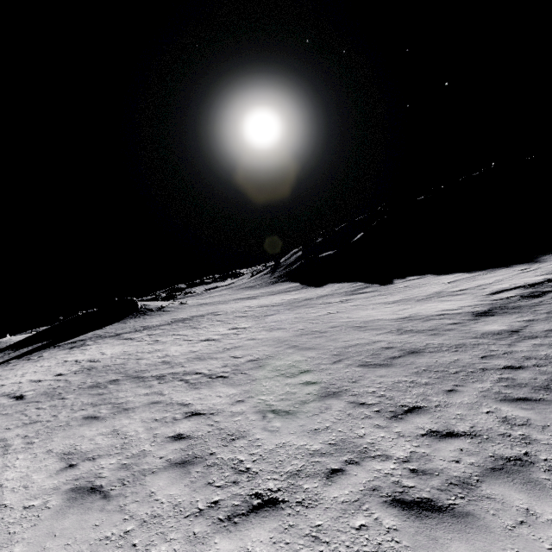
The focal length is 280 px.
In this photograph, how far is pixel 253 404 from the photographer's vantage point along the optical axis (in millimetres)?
8156

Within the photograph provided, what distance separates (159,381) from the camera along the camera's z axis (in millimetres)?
11609

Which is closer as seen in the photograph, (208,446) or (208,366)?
(208,446)

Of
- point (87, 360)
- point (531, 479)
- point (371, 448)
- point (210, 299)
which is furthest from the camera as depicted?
point (210, 299)

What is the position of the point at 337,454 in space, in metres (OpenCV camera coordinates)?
(1.22, 3.53, 5.48)

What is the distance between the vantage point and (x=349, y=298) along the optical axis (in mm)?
26875

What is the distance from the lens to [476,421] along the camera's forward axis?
5.86 metres

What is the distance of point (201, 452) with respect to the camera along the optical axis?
612 centimetres

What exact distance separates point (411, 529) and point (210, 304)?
144ft

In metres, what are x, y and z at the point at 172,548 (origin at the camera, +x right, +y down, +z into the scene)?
(-1.45, 3.85, 3.89)

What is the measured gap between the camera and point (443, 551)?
341cm

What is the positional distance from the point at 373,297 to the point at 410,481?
71.1ft

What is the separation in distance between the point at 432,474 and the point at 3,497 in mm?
8081

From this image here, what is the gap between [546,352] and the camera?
8422 mm

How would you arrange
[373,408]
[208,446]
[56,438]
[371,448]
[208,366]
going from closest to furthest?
[371,448] → [208,446] → [373,408] → [56,438] → [208,366]

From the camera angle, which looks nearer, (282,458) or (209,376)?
(282,458)

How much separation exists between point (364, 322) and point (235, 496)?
1312 centimetres

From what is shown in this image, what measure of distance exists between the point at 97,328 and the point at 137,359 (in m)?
28.2

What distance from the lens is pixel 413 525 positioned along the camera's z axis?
3799mm

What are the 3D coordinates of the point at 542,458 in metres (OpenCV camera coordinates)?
(4.49, 3.07, 4.64)

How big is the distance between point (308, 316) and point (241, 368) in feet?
34.2

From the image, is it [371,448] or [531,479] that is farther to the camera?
[371,448]

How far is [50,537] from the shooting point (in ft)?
14.3
